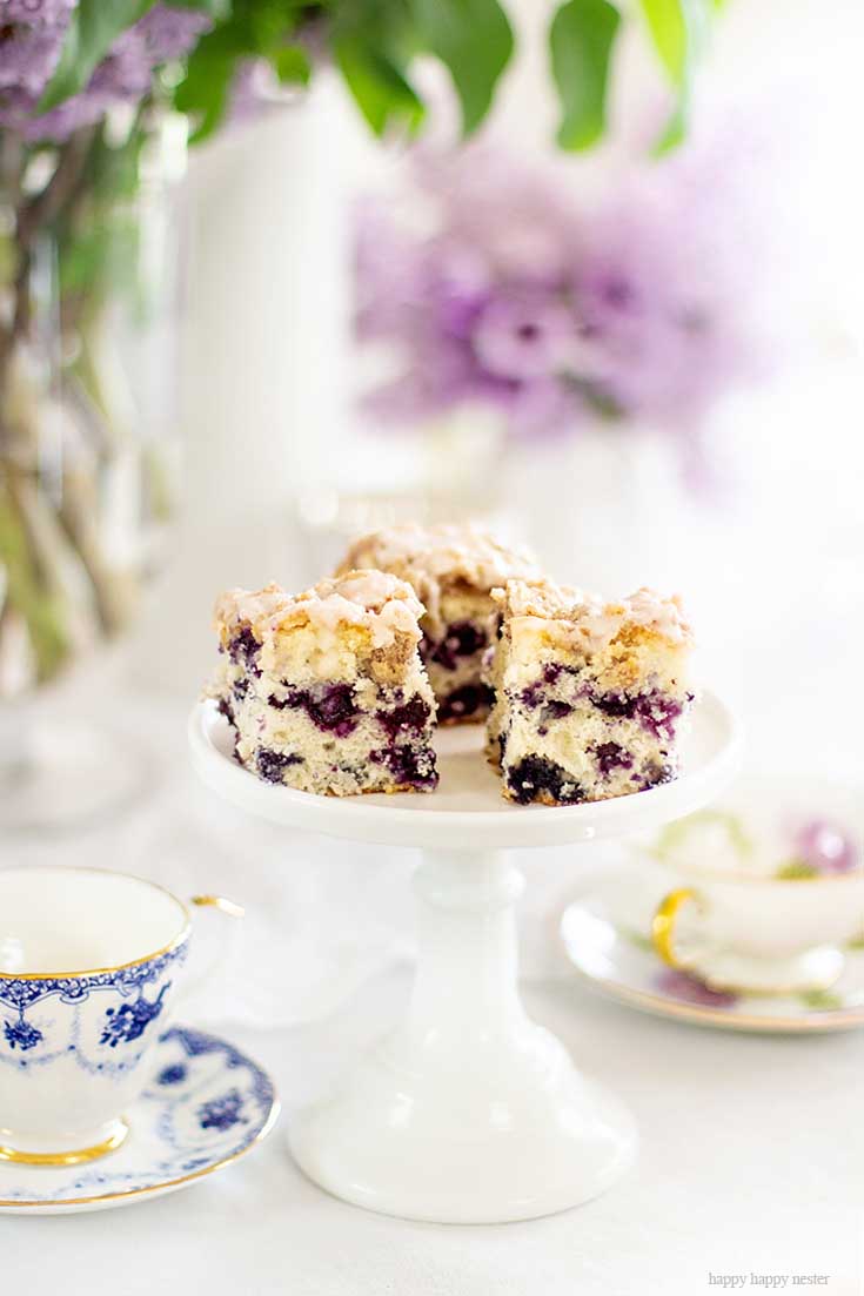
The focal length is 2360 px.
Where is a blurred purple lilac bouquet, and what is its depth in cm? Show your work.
Position in the image: (558, 299)
Edge pixels: (355, 287), (749, 302)
Size in pixels = sqrt((749 - 355)^2 + (302 - 287)^2) = 394 px
Physical size: about 23.5 cm
Distance from the camera = focal length * physical size / size in pixels = 2360 * 23.5 / 394 = 140.8 cm
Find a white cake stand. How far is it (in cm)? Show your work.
Position in the image: (466, 1006)
Edge pixels: (462, 1220), (474, 730)
Size in pixels = sqrt((474 - 462)^2 + (1220 - 730)^2) = 490 px
Physical size: about 19.4 cm
Distance from the camera = focal length * physical size / size in pixels = 2360 * 19.4 / 490 = 93.4 cm
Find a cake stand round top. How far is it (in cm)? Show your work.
Position in the image: (474, 791)
Edge pixels: (221, 794), (723, 787)
Size in pixels = sqrt((723 - 221)^2 + (794 - 787)^2) = 502 px
Physical size: about 18.8 cm
Distance from the camera = focal length * physical size / size in pixels = 2360 * 18.8 / 502 = 88.4 cm
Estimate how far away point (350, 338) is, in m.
1.503
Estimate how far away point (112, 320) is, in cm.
127.3
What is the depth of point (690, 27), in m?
1.101
